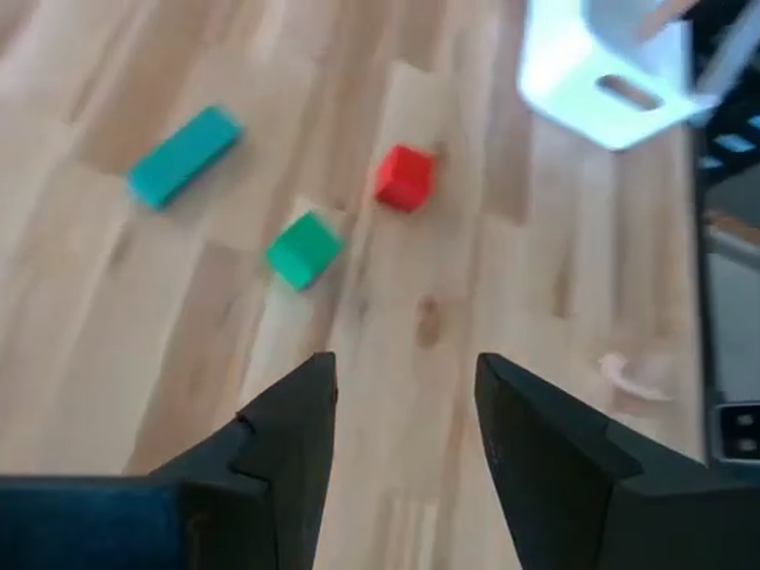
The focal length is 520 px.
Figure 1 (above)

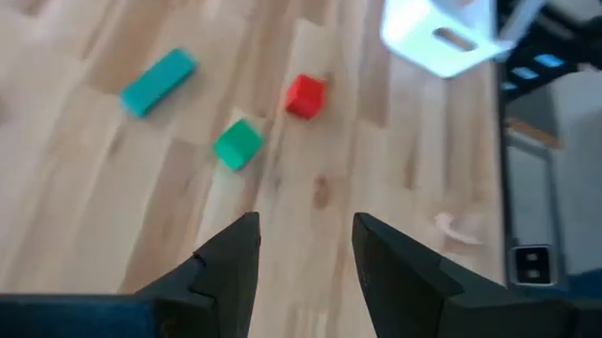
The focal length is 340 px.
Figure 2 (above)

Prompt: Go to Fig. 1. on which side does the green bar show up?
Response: left

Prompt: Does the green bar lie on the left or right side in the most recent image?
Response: left

